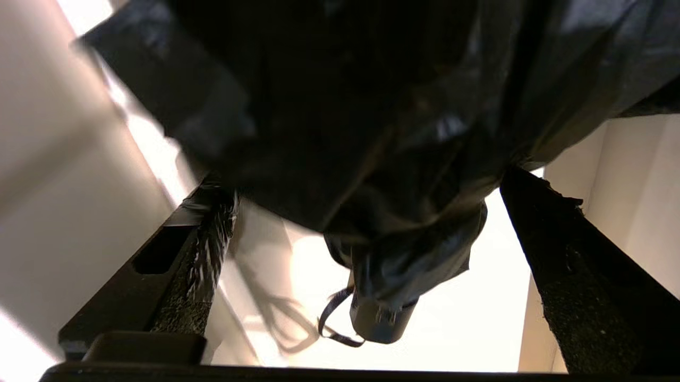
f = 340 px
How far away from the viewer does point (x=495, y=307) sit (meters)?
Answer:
0.251 m.
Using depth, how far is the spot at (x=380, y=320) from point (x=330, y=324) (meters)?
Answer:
0.086 m.
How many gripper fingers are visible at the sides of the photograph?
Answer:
Two gripper fingers
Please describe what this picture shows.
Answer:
The picture shows a crumpled, glossy black item between the two dark fingers of a gripper, above a brightly lit pale surface on which a dark object with a thin looped strap can be seen.
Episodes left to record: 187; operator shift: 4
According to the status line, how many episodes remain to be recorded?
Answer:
There are 187 episodes left to record.
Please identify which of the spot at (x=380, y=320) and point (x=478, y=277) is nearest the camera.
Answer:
The spot at (x=380, y=320).
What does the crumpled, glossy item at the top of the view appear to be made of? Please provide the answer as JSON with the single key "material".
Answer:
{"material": "thin plastic"}
